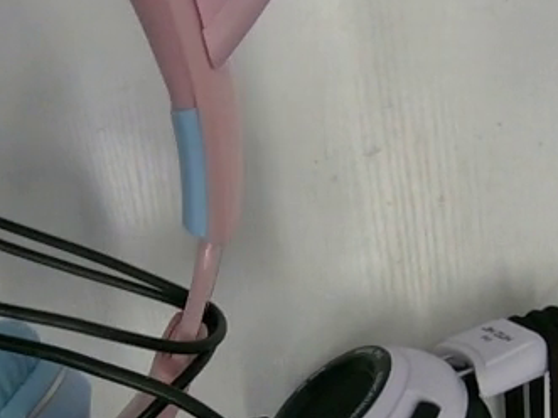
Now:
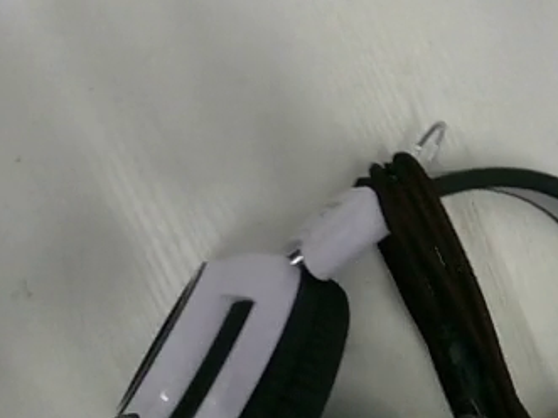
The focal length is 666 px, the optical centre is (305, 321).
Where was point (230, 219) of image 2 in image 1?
[387, 306]
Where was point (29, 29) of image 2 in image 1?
[282, 99]
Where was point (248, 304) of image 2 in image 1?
[435, 409]
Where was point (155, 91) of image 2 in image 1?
[368, 185]
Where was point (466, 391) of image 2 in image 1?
out of view
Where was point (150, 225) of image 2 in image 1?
[319, 289]
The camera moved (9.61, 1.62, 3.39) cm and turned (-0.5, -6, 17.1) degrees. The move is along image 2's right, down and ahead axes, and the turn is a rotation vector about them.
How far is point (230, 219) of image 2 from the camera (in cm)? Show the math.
Match in image 1: (387, 306)
Lens distortion: small
With the camera's turn undone = (387, 306) rotated by (0.5, 6, -17.1) degrees = (449, 266)
Disparity in x = 449 − 230 = 219 px
Pixels from centre = 449 − 305 = 144 px
Depth = (focal length × move right − pixels from centre × move ahead) / disparity = (666 × 9.61 − 144 × 3.39) / 219 = (6400.26 − 488.16) / 219 = 5912.1 / 219 = 27.0 cm
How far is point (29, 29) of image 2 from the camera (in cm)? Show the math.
Match in image 1: (282, 99)
Lens distortion: small
With the camera's turn undone = (282, 99) rotated by (0.5, 6, -17.1) degrees = (286, 100)
Disparity in x = 286 − 29 = 257 px
Pixels from centre = 286 − 305 = -19 px
Depth = (focal length × move right − pixels from centre × move ahead) / disparity = (666 × 9.61 − (-19) × 3.39) / 257 = (6400.26 − (-64.41)) / 257 = 6464.67 / 257 = 25.2 cm
